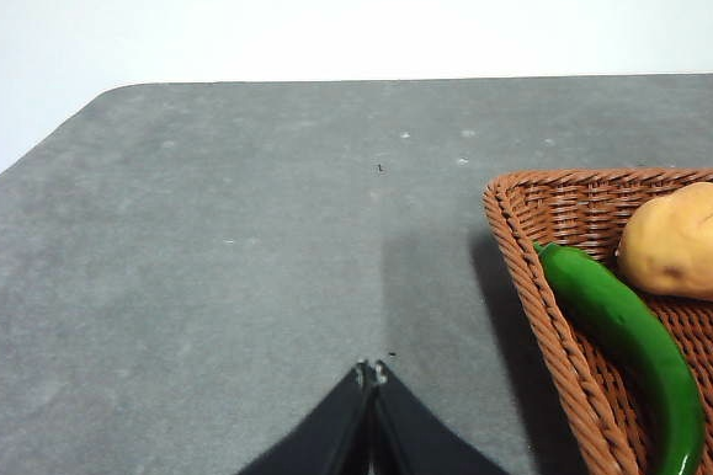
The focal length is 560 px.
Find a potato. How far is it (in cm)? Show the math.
Pixel: (687, 241)
Opposite edges: (685, 187), (685, 295)
Apparent size = 295 - 187 = 108 px
Real size ~ 6.0 cm
Distance = focal length * real size / apparent size = 560 * 6.0 / 108 = 31.1 cm
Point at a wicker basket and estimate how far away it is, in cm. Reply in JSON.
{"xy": [578, 207], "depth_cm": 35.2}
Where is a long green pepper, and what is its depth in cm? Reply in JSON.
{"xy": [600, 303], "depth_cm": 27.8}
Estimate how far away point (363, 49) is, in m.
0.684
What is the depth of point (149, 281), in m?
0.359
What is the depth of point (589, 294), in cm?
28.5
